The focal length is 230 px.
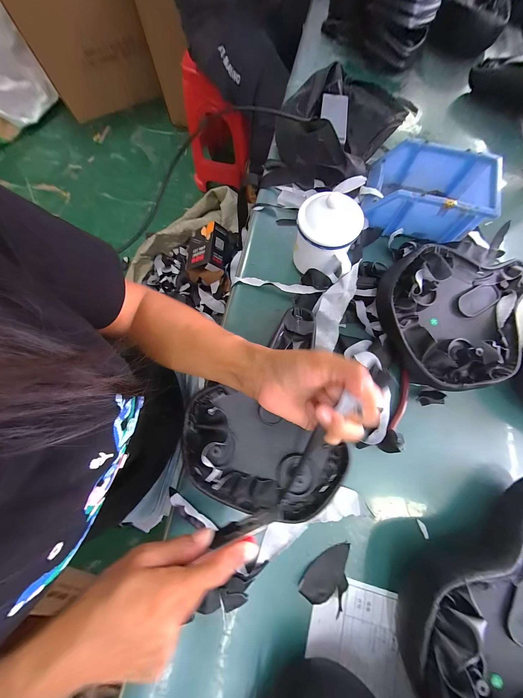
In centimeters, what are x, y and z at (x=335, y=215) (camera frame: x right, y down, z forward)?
(9.0, -16.3, 27.8)

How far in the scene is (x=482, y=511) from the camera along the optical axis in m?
0.272

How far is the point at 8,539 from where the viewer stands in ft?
0.450

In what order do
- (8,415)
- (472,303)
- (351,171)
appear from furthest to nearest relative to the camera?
1. (351,171)
2. (472,303)
3. (8,415)

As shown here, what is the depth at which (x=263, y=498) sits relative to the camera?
0.254 m

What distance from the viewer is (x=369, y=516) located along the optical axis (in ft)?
0.910

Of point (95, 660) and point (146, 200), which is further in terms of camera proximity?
point (146, 200)

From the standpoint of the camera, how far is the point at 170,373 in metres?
0.406

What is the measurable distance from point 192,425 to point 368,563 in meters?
0.263

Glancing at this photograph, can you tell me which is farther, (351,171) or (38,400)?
(351,171)

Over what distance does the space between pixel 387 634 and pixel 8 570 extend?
0.360m

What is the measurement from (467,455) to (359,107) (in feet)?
2.350

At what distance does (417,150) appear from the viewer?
0.368 metres

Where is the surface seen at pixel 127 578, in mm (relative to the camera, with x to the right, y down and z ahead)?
(-99, 169, 172)

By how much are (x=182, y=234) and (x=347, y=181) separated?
0.652 metres

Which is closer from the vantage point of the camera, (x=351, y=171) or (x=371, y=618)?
(x=371, y=618)

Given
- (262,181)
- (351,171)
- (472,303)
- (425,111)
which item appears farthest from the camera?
(425,111)

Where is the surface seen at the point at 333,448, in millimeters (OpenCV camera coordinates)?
(79, 107, 248)

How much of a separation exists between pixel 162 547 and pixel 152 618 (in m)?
0.041

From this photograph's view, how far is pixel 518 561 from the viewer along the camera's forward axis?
0.723ft

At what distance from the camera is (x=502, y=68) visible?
482 mm

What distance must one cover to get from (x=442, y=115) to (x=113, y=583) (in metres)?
1.028

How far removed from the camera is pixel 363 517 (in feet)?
0.914
